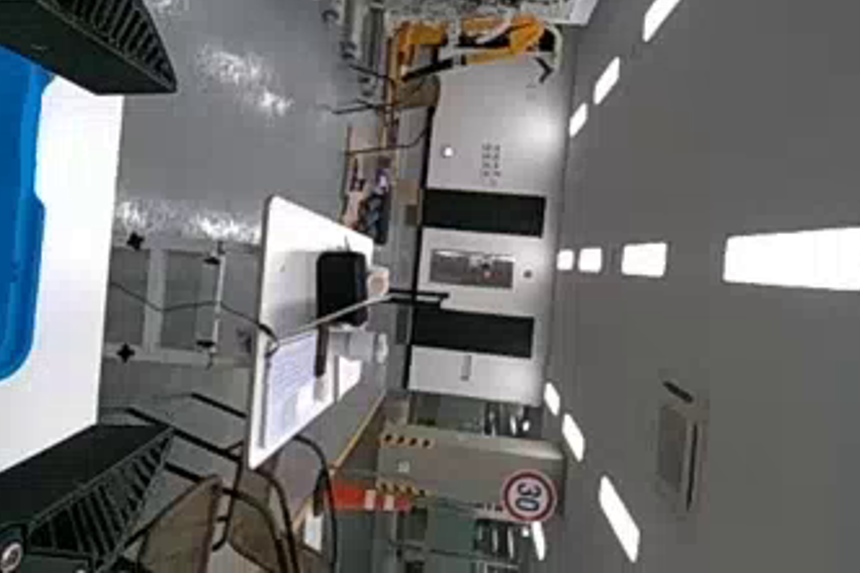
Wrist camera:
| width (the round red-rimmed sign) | 1.4 feet |
